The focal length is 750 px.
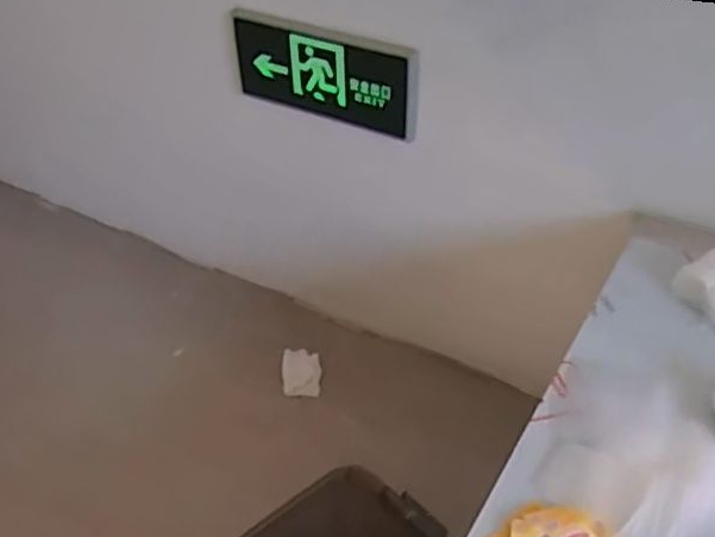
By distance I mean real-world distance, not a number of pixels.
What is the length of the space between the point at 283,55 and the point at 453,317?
60.4 centimetres

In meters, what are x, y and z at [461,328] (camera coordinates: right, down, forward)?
(0.207, 0.119, 1.506)

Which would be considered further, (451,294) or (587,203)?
(451,294)

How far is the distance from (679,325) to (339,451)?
67.7cm

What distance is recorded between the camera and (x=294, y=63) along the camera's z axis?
1.285 m

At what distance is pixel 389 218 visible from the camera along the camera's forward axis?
1.587m

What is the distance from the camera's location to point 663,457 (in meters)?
0.733

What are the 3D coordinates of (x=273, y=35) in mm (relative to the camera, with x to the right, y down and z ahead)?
(-144, -398, 1289)

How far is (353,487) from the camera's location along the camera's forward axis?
1.049 meters

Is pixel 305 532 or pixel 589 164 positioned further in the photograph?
pixel 589 164

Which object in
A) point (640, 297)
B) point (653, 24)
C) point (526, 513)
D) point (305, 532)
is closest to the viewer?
point (526, 513)

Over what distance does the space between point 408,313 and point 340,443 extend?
349 mm

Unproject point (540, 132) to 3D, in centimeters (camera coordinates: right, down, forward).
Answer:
(33.0, -24.4, 135.9)

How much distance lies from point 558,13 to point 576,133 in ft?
0.677

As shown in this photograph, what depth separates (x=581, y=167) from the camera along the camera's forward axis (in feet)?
4.416

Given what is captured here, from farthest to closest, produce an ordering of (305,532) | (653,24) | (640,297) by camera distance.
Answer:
(653,24) → (305,532) → (640,297)

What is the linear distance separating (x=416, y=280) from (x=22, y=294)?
86.4cm

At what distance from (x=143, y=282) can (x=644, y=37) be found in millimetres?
1175

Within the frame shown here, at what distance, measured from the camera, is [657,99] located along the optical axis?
1.268 meters

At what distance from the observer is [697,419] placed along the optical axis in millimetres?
768

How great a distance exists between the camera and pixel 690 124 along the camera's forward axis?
1255mm

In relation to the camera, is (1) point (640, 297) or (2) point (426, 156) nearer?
(1) point (640, 297)

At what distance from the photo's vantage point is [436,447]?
131.7 centimetres
